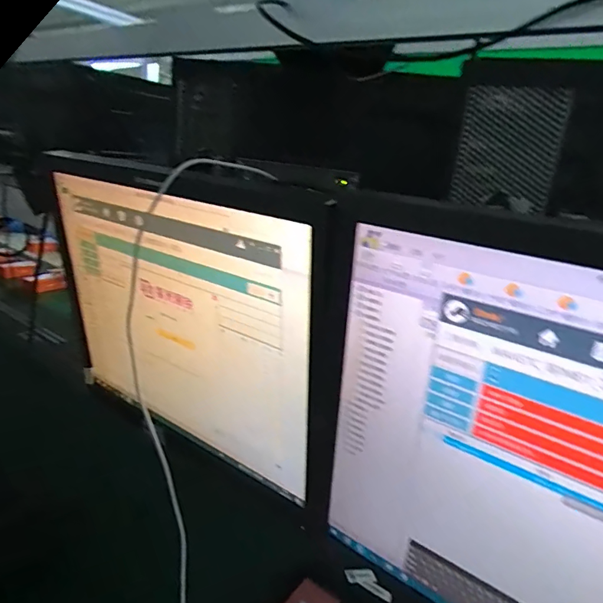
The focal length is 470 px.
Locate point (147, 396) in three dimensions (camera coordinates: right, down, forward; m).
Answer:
(-0.175, 0.109, 0.535)

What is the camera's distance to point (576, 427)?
0.853 ft

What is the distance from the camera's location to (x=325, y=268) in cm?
33.6

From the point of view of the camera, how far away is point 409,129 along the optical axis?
2.096 ft

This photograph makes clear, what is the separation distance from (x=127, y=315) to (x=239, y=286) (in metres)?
0.199

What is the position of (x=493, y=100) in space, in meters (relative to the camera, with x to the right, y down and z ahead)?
(0.162, -0.170, 0.396)

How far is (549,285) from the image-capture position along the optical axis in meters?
0.249

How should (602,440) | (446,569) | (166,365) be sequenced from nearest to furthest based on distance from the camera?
(602,440) < (446,569) < (166,365)

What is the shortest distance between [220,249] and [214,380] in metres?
0.141

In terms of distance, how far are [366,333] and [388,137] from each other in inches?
16.32

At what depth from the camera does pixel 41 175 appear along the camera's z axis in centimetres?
68.4

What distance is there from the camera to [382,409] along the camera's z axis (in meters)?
0.341

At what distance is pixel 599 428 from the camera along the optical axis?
25.2 centimetres

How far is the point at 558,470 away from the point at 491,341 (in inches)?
3.28

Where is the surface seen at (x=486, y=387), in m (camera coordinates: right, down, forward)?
(0.112, 0.052, 0.284)

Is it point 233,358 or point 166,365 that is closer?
point 233,358

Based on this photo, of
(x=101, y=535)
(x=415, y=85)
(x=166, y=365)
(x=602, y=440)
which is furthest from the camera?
(x=101, y=535)

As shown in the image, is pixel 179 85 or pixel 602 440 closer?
pixel 602 440

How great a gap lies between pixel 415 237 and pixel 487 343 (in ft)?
0.251

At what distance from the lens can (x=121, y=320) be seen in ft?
1.786

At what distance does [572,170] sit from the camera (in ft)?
1.237

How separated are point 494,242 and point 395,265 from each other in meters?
0.063

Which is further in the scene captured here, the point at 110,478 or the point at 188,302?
the point at 110,478
